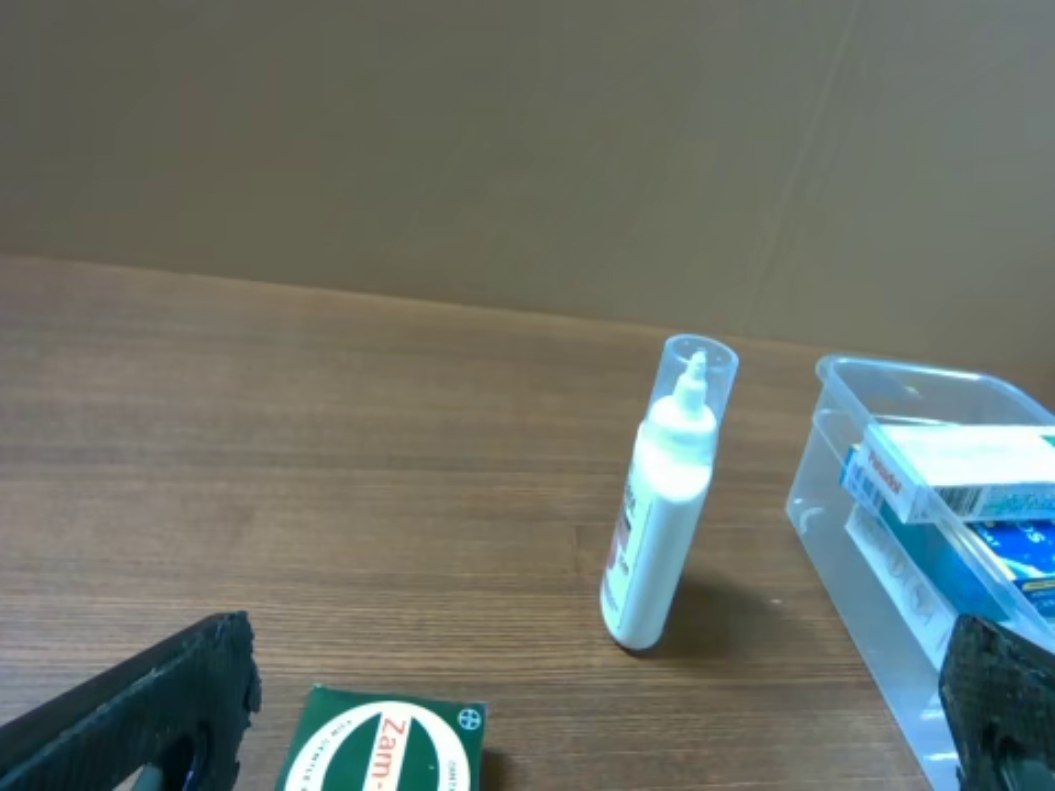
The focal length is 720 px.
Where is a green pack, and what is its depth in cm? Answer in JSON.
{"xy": [379, 743], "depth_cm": 22.7}
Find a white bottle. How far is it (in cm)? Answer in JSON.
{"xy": [678, 436], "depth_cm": 27.6}
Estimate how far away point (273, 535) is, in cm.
33.3
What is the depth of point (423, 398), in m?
0.46
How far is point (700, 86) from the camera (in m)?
0.53
